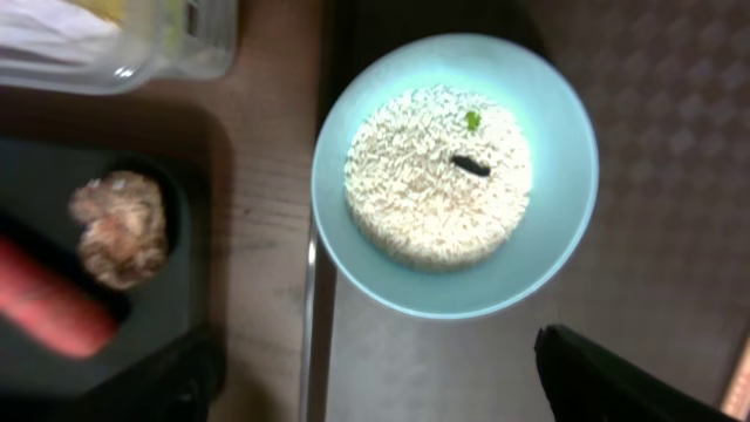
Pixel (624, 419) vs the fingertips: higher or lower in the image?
lower
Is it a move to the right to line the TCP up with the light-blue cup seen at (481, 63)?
yes
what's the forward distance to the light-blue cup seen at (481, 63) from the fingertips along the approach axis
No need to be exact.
~10 cm
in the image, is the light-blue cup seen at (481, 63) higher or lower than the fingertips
higher
